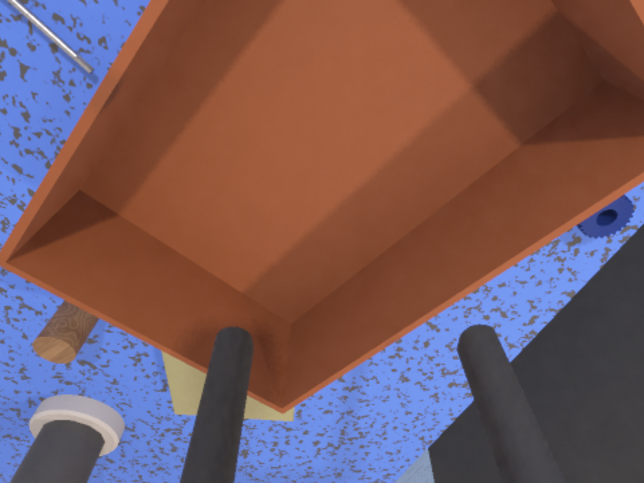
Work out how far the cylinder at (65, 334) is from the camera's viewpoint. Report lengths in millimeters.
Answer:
The distance from the camera to the cylinder at (65, 334) is 300 mm.
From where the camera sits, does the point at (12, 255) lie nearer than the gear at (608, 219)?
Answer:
Yes
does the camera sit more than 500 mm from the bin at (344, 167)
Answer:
No
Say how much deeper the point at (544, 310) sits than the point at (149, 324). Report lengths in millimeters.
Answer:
With the point at (149, 324) set to zero depth, the point at (544, 310) sits at 88 mm.
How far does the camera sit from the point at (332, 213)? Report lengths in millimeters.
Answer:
The point at (332, 213) is at a depth of 297 mm.
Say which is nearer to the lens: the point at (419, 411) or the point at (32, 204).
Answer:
For the point at (419, 411) versus the point at (32, 204), closer to the camera is the point at (32, 204).
